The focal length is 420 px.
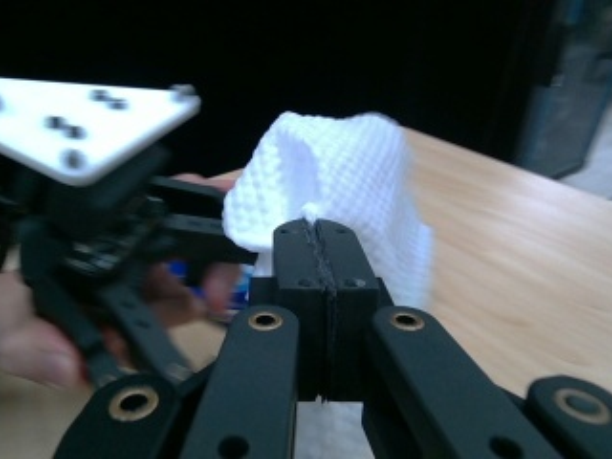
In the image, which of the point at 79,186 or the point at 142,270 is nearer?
the point at 79,186

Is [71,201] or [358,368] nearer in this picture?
[358,368]

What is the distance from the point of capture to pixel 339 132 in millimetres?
148

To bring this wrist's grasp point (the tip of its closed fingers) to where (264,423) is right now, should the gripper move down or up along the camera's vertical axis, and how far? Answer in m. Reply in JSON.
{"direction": "down", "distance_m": 0.017}

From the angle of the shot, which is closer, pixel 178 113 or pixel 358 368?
pixel 358 368

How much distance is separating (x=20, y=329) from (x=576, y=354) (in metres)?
0.33

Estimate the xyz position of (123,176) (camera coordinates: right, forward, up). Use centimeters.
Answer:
(-6.3, 13.8, 1.8)

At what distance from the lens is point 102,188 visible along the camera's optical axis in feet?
0.43

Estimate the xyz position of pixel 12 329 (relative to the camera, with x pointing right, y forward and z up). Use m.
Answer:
(-0.113, 0.151, -0.039)

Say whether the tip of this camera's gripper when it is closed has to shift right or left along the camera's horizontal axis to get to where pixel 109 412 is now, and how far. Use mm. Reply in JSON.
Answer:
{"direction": "left", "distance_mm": 26}

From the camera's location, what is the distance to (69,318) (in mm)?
141

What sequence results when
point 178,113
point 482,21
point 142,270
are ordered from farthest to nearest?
1. point 482,21
2. point 142,270
3. point 178,113

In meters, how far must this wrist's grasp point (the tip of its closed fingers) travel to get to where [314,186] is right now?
0.02

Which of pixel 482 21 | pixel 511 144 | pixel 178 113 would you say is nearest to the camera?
pixel 178 113

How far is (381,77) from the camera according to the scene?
4.717 ft

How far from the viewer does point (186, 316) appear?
222 mm

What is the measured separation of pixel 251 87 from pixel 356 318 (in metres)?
1.13

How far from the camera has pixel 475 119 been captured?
1387 millimetres

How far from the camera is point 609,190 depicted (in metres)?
1.79

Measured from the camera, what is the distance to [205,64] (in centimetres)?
100.1

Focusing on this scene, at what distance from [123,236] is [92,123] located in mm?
50

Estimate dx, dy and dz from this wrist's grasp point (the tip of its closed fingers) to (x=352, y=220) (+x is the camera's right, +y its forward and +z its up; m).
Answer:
(0.012, 0.005, 0.009)

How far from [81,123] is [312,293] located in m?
0.10

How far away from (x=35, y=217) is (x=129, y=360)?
0.226ft

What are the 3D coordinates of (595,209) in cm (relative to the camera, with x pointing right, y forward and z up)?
(30.6, 46.2, 2.1)

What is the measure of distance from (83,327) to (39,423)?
17.0 cm

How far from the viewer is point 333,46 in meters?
1.25
